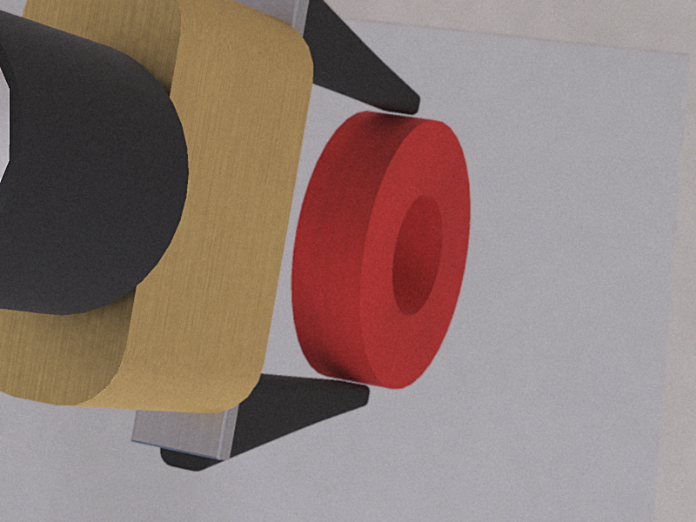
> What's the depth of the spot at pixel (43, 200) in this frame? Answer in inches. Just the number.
17
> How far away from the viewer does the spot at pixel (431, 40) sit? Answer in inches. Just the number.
39
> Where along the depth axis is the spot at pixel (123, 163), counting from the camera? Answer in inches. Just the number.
17
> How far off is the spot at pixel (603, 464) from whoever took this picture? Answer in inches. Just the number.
37
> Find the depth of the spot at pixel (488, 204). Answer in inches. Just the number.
38
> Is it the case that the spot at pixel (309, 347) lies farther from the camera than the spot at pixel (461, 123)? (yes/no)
no
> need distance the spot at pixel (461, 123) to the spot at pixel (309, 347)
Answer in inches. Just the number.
15
